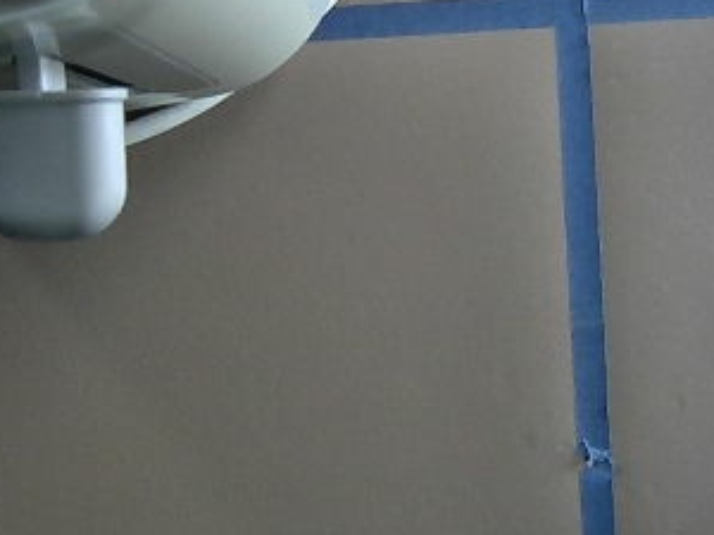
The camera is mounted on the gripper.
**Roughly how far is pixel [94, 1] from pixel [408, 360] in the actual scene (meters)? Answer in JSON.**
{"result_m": 0.190}

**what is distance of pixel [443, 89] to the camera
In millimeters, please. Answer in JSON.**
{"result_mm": 325}

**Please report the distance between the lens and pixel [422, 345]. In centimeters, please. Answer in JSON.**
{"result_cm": 33.1}

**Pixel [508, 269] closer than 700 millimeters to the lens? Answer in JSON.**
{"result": true}

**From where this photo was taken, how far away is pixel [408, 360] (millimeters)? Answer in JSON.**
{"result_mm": 332}

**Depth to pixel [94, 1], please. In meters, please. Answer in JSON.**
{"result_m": 0.162}

